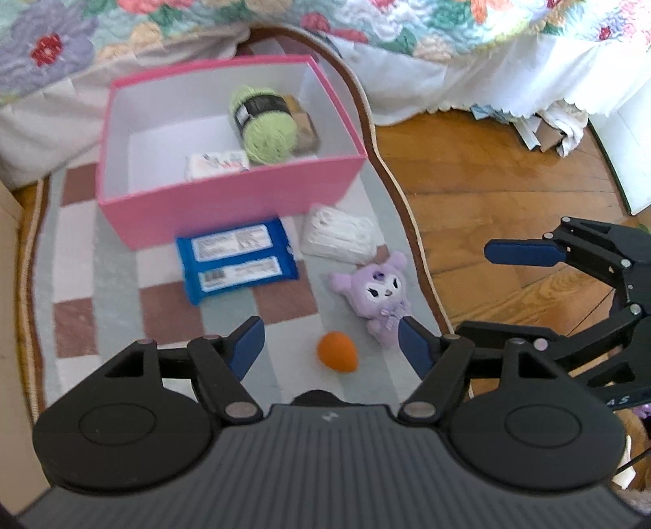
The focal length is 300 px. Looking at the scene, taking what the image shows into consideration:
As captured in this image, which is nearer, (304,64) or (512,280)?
(304,64)

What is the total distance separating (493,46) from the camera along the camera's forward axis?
0.34 meters

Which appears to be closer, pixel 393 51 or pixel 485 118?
pixel 393 51

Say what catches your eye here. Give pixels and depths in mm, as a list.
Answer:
- blue wipes pack [236,260]: 328 mm
- white packet [218,162]: 361 mm
- orange ball [337,350]: 306 mm
- open pink box [228,203]: 301 mm
- purple plush [380,293]: 339 mm

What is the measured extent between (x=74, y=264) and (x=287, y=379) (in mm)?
298

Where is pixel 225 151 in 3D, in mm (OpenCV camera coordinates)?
(-145, -142, 397)

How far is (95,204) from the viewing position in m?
0.31

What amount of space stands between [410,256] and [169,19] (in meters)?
0.49

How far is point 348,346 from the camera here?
1.022 feet

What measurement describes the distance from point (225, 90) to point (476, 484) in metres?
0.47

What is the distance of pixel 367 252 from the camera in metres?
0.37

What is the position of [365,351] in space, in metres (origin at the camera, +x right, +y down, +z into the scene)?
(0.044, 0.118, 0.344)

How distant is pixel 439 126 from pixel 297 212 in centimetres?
40.7

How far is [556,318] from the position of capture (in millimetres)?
476

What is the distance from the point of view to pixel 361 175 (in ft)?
1.48

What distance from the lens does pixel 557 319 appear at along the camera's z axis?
0.48 m

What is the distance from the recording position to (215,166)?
358 mm

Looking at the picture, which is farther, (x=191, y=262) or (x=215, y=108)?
(x=215, y=108)
